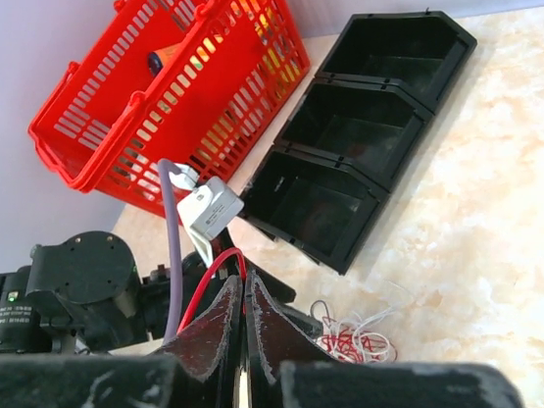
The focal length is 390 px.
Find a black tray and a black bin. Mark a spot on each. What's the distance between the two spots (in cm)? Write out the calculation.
Black tray: pixel (417, 52), depth ≈ 56.4 cm
Black bin: pixel (310, 201), depth ≈ 58.0 cm
Offset in the image plane ≈ 27.1 cm
Depth offset = 58.0 − 56.4 = 1.6 cm
Distance = √(offset in the image plane² + depth offset²) = √(27.1² + 1.6²) = 27.1 cm
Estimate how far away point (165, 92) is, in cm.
52.7
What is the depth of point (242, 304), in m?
0.11
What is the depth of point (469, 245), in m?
0.44
